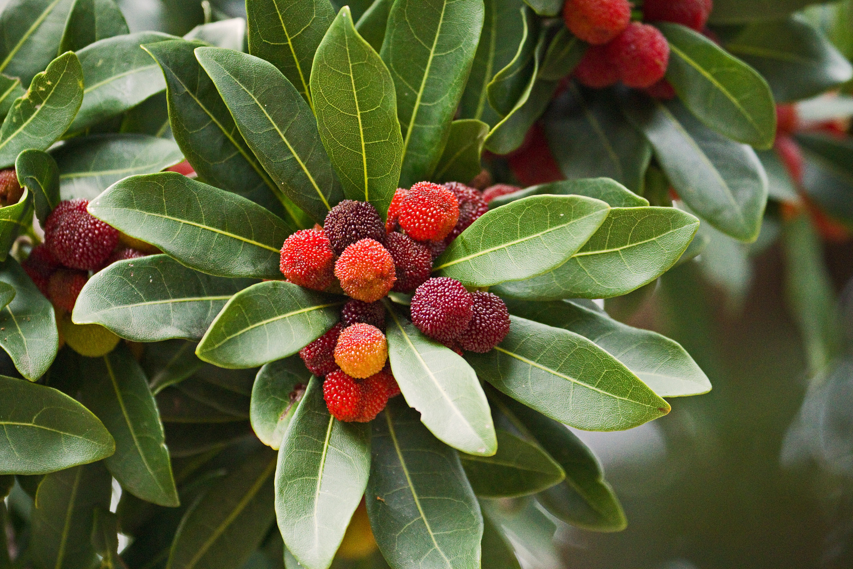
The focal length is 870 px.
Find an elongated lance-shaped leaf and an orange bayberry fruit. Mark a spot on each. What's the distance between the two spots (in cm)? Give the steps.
Elongated lance-shaped leaf: pixel (356, 114), depth ≈ 23.2 cm
Orange bayberry fruit: pixel (366, 270), depth ≈ 22.5 cm
Gap in the image plane ≈ 4.2 cm
Depth gap = 23.2 − 22.5 = 0.7 cm
Distance = √(gap in the image plane² + depth gap²) = √(4.2² + 0.7²) = 4.3 cm
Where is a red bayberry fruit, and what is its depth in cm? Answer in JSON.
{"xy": [78, 236], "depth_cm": 24.3}
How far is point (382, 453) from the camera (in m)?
0.255
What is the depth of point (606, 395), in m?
0.223
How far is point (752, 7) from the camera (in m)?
0.328
